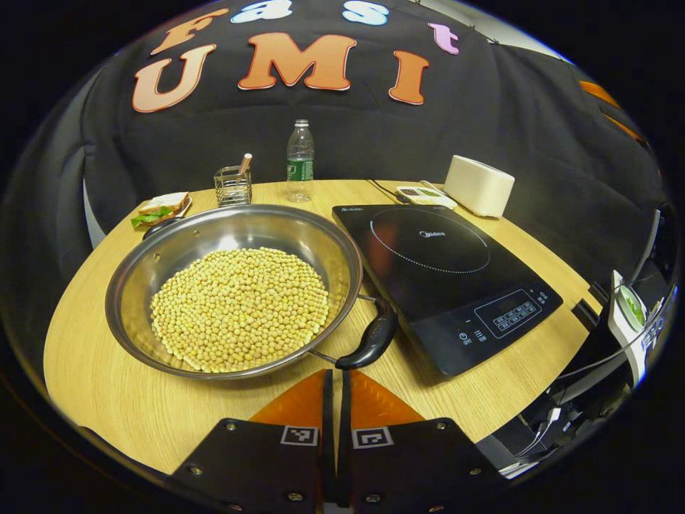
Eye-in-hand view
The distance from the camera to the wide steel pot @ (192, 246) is 27.2 centimeters.
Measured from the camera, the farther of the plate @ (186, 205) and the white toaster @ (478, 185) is the white toaster.
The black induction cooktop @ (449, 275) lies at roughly 25.8 centimeters from the camera.
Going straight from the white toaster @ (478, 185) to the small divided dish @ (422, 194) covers 17.4 centimeters.
